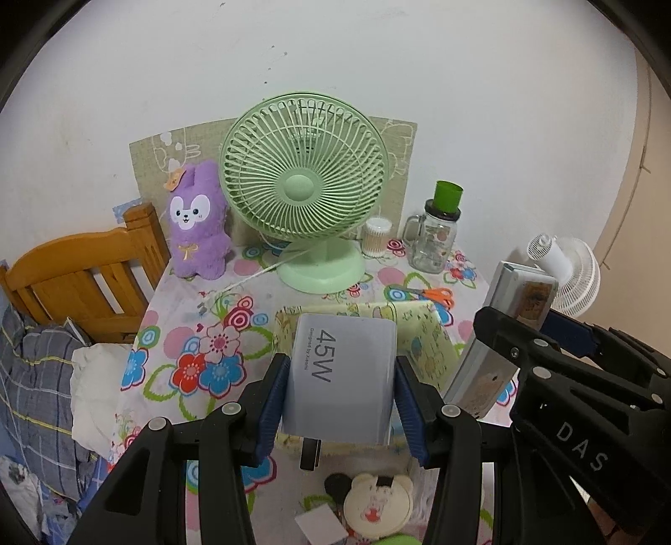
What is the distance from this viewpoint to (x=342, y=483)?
0.233 metres

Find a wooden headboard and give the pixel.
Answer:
[84, 277]

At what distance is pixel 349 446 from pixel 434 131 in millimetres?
578

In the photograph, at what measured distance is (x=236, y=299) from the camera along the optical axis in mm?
437

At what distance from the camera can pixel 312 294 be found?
1.502 ft

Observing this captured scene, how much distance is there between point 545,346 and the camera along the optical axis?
0.077 metres

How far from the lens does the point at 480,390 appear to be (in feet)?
0.459

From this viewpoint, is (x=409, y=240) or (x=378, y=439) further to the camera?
(x=409, y=240)

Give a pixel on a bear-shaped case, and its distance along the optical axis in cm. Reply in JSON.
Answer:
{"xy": [378, 507], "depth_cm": 19.6}

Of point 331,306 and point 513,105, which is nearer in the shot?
point 331,306

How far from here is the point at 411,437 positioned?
0.079m

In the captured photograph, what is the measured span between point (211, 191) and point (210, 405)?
362 millimetres

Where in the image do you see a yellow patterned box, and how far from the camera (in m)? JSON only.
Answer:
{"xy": [420, 331], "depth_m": 0.334}

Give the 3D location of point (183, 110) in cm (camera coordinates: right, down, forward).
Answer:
(-29.2, -34.4, 32.5)

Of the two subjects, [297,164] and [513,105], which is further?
[513,105]

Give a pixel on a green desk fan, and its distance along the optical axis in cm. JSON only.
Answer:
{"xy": [304, 189], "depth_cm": 28.2}

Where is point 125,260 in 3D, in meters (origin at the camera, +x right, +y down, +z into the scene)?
(-0.523, -0.081, 0.467)

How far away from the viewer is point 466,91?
0.376 meters

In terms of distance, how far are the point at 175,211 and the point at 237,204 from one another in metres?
0.184

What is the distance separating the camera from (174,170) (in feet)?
1.323

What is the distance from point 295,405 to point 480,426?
0.232ft
